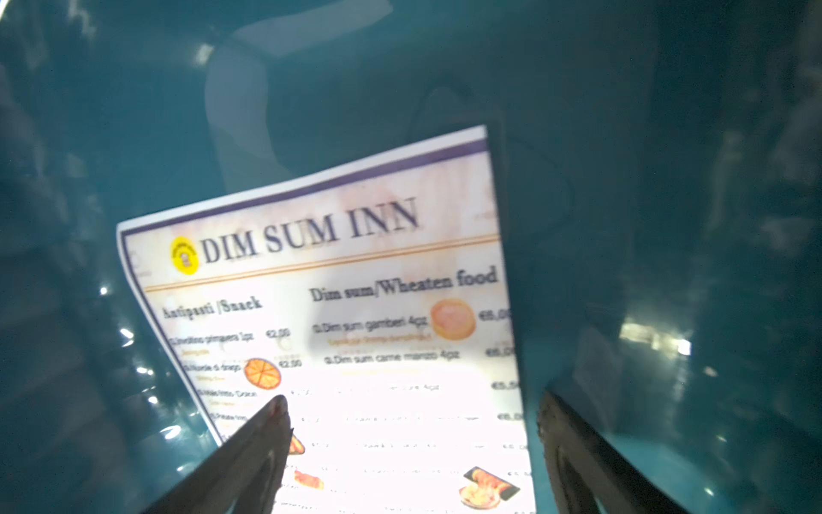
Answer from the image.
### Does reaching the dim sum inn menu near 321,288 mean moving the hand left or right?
left

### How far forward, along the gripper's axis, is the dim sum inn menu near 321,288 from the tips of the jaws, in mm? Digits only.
16

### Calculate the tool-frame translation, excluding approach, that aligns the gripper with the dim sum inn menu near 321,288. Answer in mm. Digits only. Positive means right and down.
-31, -36

